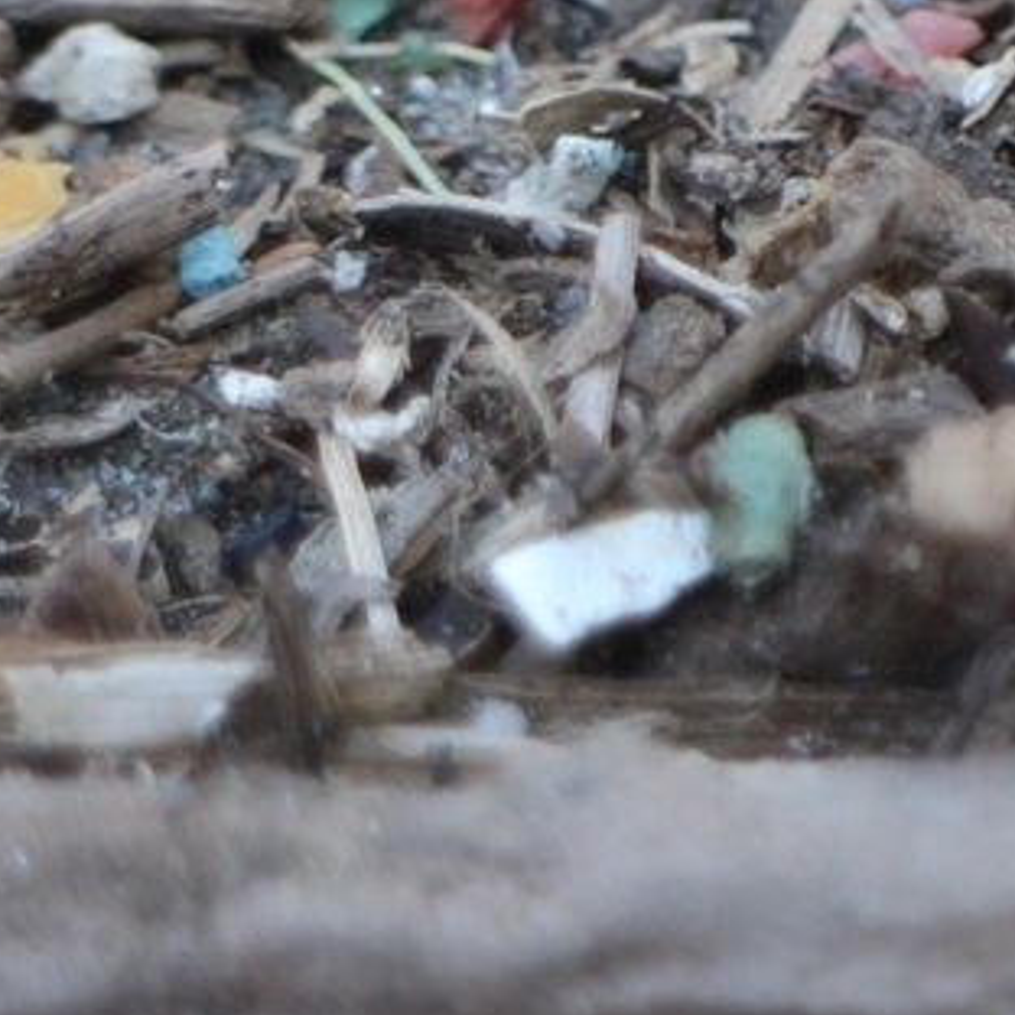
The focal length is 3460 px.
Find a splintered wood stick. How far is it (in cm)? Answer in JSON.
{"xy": [756, 346], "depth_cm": 10.4}
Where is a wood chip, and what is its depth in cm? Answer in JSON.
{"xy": [108, 232], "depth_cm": 11.5}
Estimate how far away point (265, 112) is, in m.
0.128
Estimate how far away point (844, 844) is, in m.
0.090
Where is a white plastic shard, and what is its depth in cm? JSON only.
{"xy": [600, 574], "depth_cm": 10.1}
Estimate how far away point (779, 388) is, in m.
0.106
